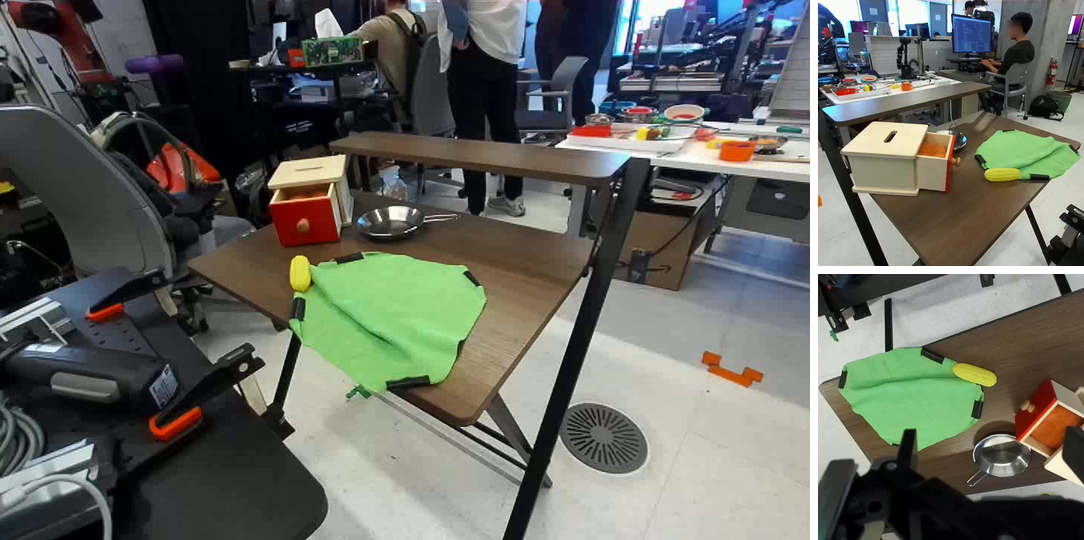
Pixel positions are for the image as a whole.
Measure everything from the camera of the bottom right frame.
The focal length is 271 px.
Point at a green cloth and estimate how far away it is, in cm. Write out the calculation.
Location: (915, 401)
Edges: (841, 373), (978, 420)
Size in pixels = √((978 − 841)² + (420 − 373)²) = 145 px
True size ≈ 32.8 cm
Distance = focal length × true size / size in pixels = 271 × 32.8 / 145 = 61.3 cm
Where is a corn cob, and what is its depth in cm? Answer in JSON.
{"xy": [974, 375], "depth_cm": 55.3}
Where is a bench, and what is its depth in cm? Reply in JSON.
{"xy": [1060, 336], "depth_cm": 50.5}
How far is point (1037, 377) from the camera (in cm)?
55.7
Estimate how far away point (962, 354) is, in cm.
55.4
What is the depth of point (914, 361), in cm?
57.8
